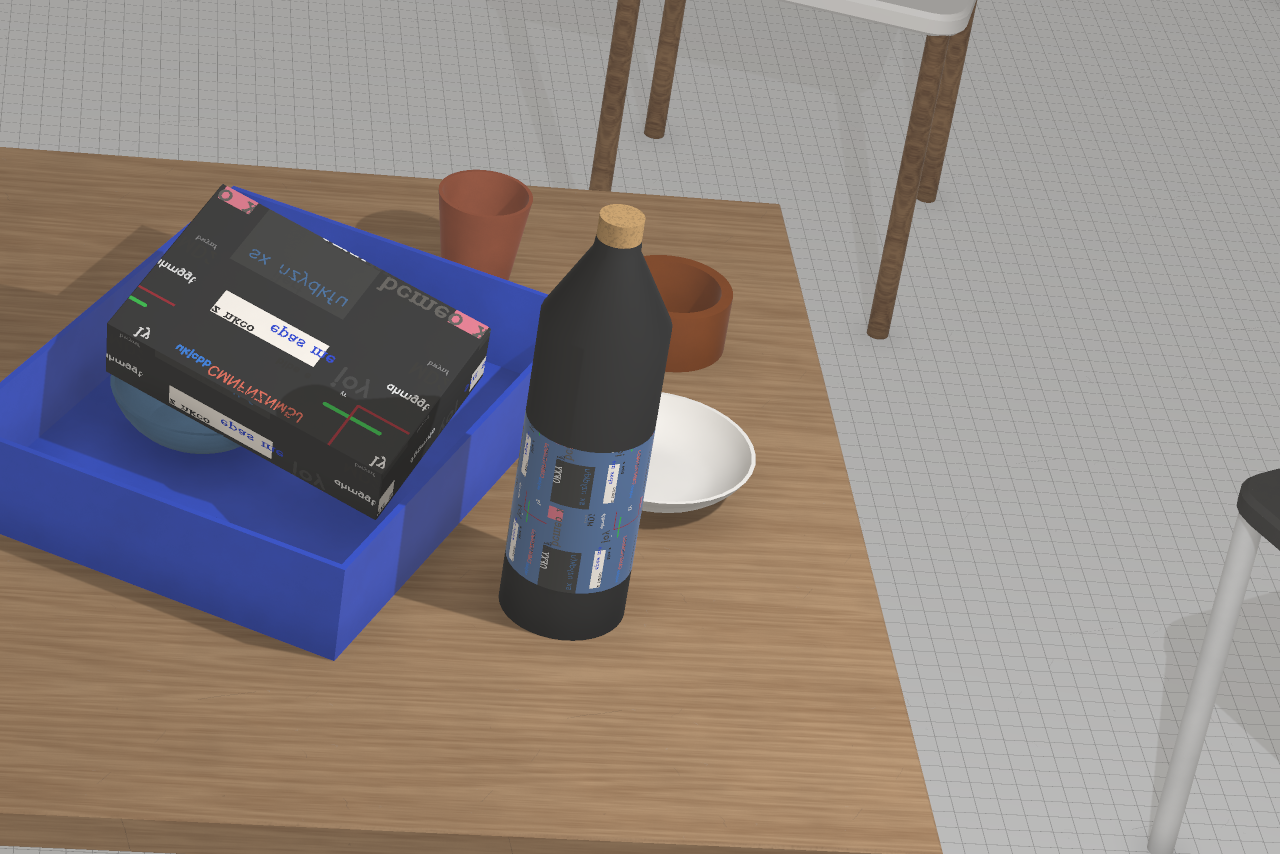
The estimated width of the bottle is 0.09 meters.
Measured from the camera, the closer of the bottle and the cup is the bottle.
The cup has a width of 0.07 meters.
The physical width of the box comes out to 0.16 meters.
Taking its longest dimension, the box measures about 0.23 meters.
